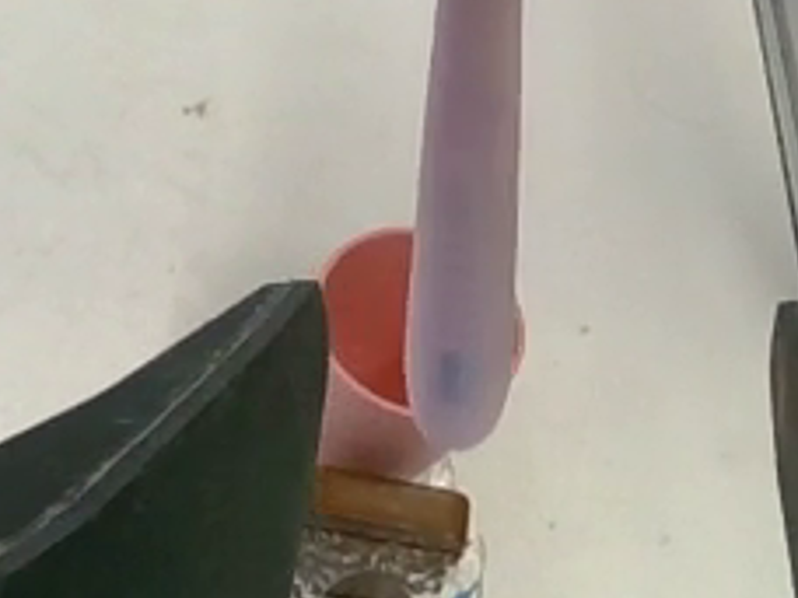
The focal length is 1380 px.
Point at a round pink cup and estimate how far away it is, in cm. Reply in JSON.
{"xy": [372, 431], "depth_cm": 48.2}
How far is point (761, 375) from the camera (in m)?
0.664
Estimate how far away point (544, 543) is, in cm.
58.2
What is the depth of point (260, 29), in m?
0.694
